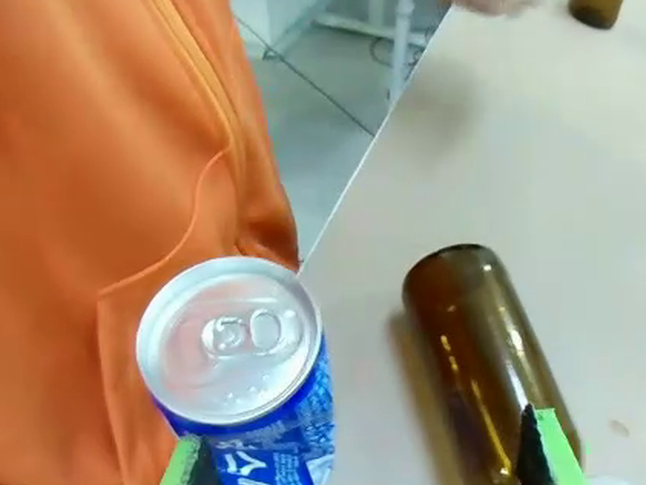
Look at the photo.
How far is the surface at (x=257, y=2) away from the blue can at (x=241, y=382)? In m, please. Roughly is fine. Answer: Straight line: 1.91 m.
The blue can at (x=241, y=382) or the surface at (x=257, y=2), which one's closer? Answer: Closer: the blue can at (x=241, y=382)
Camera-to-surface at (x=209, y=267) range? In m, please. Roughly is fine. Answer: The depth is 0.16 m.
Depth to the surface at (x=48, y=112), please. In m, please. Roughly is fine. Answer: The surface at (x=48, y=112) sits about 0.18 m away.
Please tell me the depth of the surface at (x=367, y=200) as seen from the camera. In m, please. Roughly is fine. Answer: Roughly 0.35 m.
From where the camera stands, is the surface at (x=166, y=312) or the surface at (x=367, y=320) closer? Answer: The nearer one is the surface at (x=166, y=312).
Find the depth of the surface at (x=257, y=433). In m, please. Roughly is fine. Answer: It's roughly 0.14 m from the lens.
